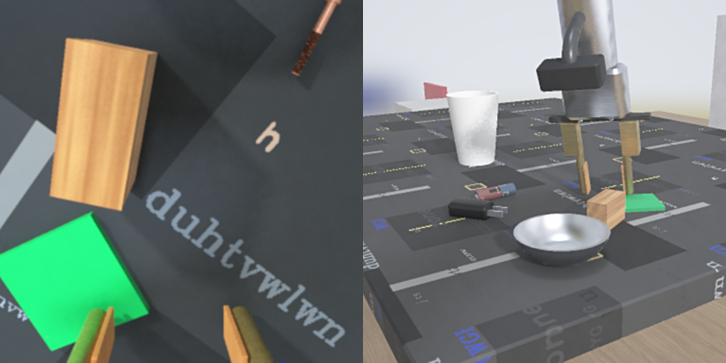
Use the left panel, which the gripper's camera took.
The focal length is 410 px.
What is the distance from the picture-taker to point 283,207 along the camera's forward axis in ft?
0.490

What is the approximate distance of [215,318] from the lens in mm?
166

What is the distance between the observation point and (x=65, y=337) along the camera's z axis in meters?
0.166

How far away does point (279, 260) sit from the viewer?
156mm

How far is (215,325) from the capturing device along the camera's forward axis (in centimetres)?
16.6

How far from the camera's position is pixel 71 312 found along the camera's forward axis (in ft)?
0.533

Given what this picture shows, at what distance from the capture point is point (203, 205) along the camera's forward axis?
5.91 inches

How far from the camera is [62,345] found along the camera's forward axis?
0.550ft

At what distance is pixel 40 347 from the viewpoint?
17.3 cm
